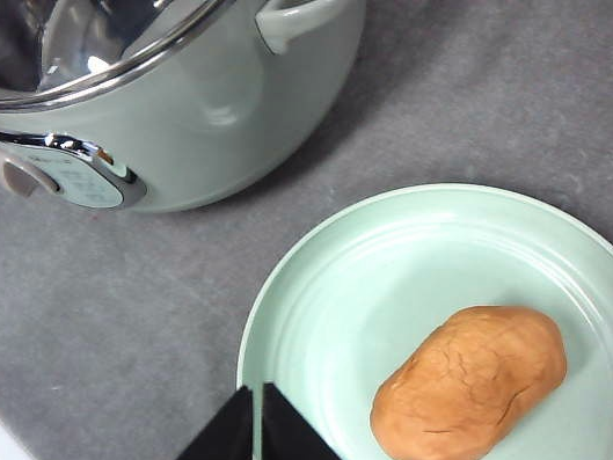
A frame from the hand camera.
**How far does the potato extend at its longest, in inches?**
Looks like 3.5 in.

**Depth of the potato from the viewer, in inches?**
I'd say 8.4 in.

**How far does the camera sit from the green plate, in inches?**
11.6 in or so.

